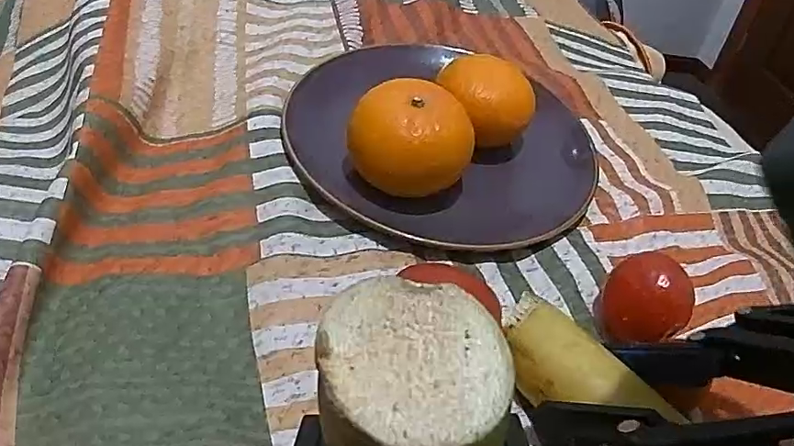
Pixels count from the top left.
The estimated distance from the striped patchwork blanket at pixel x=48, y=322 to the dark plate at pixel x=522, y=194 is 26 cm.
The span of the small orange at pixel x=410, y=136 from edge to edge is 7 cm.
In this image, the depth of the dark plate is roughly 32 cm.
